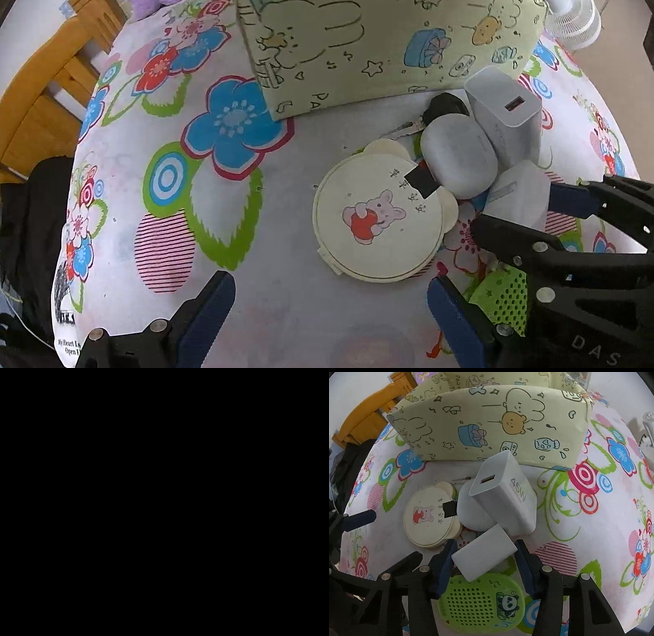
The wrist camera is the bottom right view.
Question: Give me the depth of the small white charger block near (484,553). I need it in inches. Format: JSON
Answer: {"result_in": 4}

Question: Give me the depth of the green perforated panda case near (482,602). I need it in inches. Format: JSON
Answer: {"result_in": 4}

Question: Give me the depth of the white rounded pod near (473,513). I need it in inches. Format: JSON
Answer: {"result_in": 5}

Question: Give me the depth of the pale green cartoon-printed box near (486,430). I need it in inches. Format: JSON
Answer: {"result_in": 4}

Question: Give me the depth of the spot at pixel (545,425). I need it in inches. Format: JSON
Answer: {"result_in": 3}

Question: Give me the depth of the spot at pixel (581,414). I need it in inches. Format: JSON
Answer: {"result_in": 3}

